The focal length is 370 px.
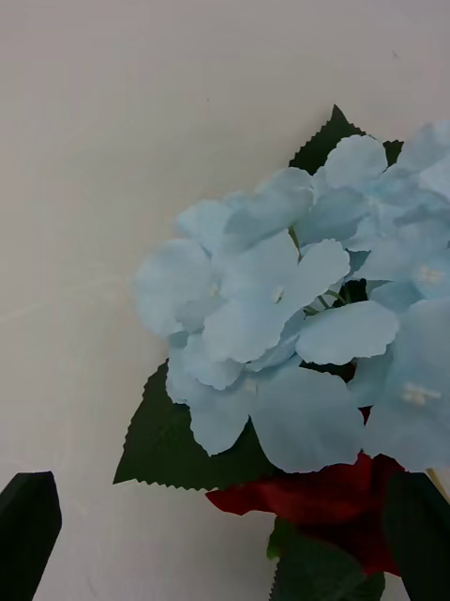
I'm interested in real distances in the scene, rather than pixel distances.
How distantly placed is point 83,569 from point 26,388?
9.9cm

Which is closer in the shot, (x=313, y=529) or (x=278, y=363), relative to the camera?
(x=278, y=363)

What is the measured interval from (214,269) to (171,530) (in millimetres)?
144

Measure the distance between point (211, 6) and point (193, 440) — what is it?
0.750ft

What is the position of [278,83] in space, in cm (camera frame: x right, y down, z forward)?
(3.2, -12.3, 20.6)

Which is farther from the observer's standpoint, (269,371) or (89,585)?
(89,585)

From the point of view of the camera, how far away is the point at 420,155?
138 mm

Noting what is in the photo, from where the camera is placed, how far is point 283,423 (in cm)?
12.0

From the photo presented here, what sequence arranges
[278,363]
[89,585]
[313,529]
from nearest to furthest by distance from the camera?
[278,363] < [313,529] < [89,585]

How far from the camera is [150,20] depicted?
201 mm

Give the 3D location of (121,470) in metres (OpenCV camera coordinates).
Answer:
(-0.043, 0.072, 0.156)

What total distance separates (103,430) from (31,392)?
4.2 cm

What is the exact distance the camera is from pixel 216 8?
0.670ft

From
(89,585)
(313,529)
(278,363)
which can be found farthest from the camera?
(89,585)

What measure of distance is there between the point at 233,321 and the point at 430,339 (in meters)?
0.058

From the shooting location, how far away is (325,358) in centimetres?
10.4

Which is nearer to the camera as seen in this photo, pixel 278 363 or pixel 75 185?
pixel 278 363

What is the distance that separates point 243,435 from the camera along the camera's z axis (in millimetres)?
132

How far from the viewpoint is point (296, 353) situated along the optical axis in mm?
116

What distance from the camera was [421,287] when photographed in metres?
0.102

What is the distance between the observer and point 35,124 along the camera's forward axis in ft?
0.638

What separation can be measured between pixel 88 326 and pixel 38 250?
4.8 cm

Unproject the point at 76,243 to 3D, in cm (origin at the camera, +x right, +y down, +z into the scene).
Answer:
(-7.8, -3.0, 19.4)
